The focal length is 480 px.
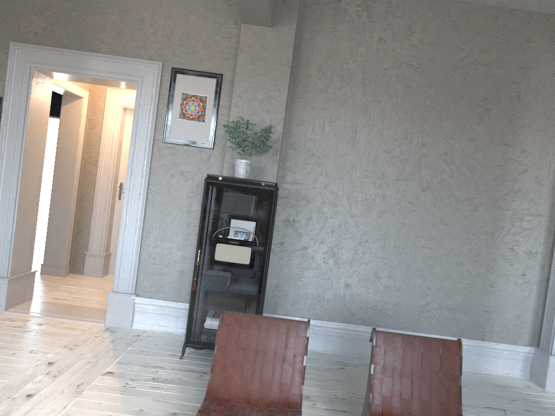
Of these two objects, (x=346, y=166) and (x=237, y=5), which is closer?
(x=237, y=5)

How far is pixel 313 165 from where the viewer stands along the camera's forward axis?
4.33 m

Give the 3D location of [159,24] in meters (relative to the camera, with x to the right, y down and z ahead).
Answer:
(-1.23, -1.63, 4.27)

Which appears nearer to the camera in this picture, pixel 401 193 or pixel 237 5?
pixel 237 5

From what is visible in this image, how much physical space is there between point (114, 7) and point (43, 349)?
2935mm

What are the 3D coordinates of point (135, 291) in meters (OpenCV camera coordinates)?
(-1.47, 0.75, 4.36)

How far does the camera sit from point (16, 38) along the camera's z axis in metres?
4.26

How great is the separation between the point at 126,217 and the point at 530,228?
367cm

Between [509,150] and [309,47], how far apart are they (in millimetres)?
2030

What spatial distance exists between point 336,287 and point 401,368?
1773 mm

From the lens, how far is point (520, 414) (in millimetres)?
3543

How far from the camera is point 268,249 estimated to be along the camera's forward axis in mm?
3741

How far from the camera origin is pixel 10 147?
14.0ft

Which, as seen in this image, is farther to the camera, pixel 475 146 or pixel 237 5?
pixel 475 146

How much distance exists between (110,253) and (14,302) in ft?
6.13

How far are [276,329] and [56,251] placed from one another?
4.32 metres

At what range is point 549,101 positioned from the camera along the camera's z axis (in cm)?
434

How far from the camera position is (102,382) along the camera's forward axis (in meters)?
3.16

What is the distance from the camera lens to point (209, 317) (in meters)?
3.74

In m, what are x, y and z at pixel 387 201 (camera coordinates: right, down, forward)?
(0.81, -0.06, 4.35)

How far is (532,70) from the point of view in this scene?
4.33 m
